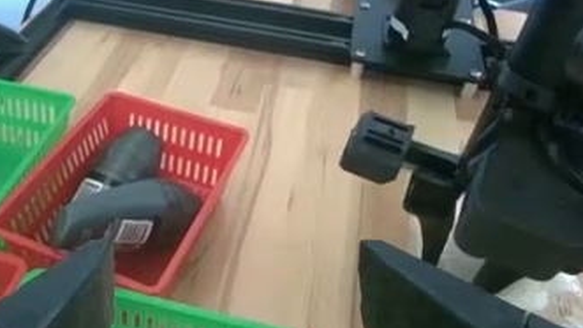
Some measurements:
Prompt: Tell me the distance between the camera and the red plastic bin near (x=198, y=149). (in millimetres) Leave out the unit.
Response: 413

Prompt: Kindly provide the distance between the small dark grey bottle near (x=124, y=203) and the red plastic bin near (x=198, y=149). (in millimetres) Leave out the unit.
Response: 103

Prompt: Tell me the distance between the camera and point (x=120, y=240). (in millimetres) Leave out the unit.
Response: 321

Prompt: How far away does the small dark grey bottle near (x=124, y=203) sit from the point where this was shot (millimetres)? Leave out the unit.
Response: 320

Prompt: I want to know how far point (x=168, y=187) is from point (x=266, y=89). (in millimetres) Leave out the unit.
Response: 219

